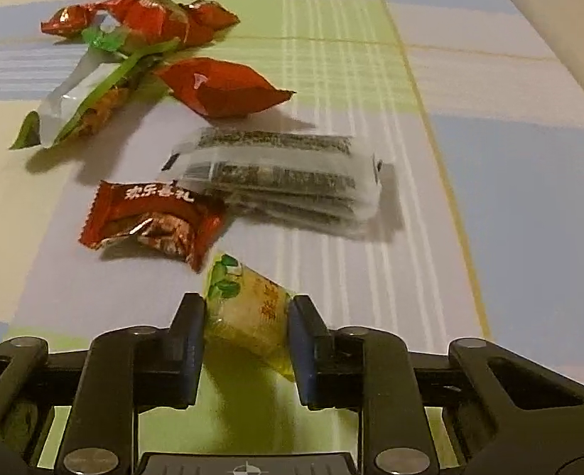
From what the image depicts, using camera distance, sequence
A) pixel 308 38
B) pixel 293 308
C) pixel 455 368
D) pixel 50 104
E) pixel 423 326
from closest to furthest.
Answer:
pixel 455 368 < pixel 293 308 < pixel 423 326 < pixel 50 104 < pixel 308 38

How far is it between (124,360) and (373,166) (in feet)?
0.525

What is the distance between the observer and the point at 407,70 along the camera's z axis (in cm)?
30.2

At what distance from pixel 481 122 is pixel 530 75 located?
76mm

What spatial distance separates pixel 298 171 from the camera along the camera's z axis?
0.208 meters

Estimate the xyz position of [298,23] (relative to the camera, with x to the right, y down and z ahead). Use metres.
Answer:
(0.006, -0.144, 0.340)

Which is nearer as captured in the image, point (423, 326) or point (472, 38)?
point (423, 326)

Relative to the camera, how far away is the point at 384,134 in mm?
259

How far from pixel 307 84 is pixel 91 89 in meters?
0.119

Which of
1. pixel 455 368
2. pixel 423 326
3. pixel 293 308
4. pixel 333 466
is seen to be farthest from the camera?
pixel 423 326

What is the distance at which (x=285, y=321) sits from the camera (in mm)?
141

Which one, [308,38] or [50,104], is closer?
[50,104]

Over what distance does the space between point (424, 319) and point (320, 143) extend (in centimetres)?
8.4

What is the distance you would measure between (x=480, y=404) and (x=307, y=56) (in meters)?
0.270

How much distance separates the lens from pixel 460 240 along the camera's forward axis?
0.701ft

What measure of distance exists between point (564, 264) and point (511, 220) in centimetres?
3.2

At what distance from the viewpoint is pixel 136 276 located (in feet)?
0.644

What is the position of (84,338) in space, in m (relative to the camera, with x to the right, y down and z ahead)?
(-0.072, 0.037, 0.177)

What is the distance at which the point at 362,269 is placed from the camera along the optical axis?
203 millimetres

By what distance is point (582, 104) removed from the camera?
0.287 m

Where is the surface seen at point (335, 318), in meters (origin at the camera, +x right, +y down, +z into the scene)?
(0.016, 0.029, 0.188)

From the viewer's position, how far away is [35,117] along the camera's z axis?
0.218 meters

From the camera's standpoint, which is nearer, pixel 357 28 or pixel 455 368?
pixel 455 368
